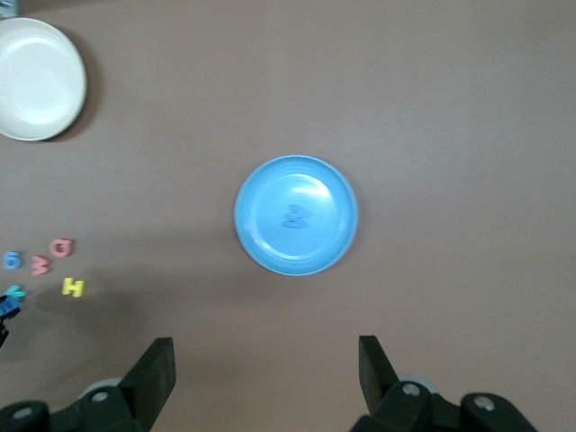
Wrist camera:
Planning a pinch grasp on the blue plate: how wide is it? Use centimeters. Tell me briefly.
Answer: It's about 19.9 cm across.
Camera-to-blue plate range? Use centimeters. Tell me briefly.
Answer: Looks like 58.4 cm.
